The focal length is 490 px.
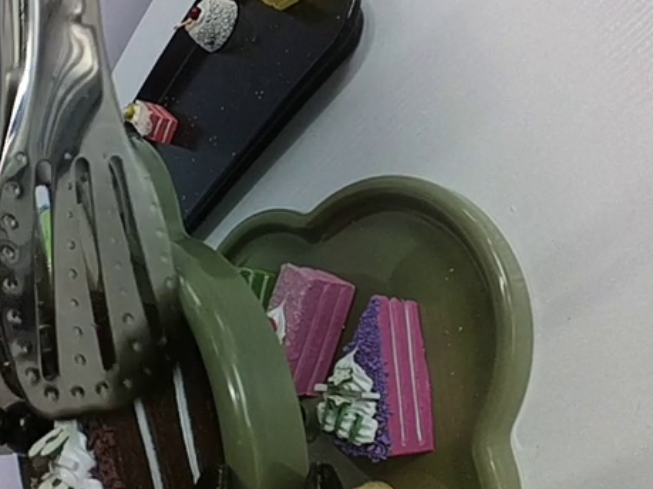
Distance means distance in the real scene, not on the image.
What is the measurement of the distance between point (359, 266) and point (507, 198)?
0.089 m

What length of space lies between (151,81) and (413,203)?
0.407 m

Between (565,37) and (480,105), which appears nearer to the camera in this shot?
(565,37)

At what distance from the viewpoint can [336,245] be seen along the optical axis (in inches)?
10.84

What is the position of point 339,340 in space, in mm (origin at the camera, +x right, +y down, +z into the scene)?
(7, 52, 261)

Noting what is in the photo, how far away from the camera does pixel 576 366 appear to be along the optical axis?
17.2 cm

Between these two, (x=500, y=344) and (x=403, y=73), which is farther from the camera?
(x=403, y=73)

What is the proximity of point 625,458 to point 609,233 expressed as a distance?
0.087m

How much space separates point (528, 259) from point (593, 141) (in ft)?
0.188

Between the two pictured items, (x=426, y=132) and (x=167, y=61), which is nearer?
(x=426, y=132)

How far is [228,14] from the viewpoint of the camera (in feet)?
1.376

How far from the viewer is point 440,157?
0.239 m

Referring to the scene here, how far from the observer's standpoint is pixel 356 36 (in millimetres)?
285

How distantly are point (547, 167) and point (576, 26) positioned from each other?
69 mm

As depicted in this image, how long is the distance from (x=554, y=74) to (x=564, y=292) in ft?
0.316

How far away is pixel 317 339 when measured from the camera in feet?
0.818

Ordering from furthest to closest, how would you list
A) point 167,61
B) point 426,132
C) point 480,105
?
point 167,61
point 426,132
point 480,105

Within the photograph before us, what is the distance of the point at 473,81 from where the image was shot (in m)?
0.229

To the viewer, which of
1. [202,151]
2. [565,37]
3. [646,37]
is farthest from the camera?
[202,151]

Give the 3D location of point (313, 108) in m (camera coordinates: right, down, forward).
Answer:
(-0.008, -0.091, 0.319)

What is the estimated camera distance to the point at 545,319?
187 mm

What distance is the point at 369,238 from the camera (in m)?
0.259

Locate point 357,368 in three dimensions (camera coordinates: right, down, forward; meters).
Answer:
(0.014, 0.054, 0.208)
